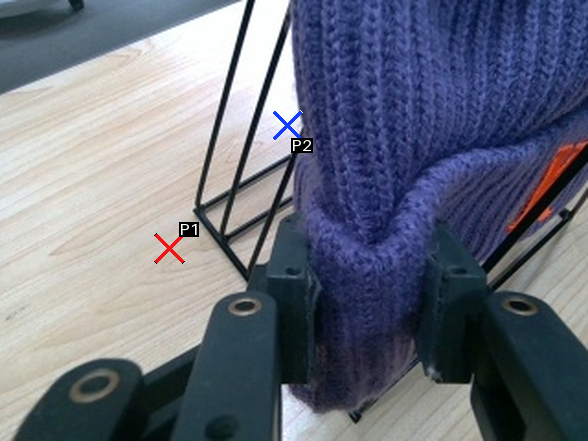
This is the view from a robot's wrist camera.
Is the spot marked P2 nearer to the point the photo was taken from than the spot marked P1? Nope.
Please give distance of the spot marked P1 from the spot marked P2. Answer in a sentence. A string stretched from the spot marked P1 to the spot marked P2 would measure 0.130m.
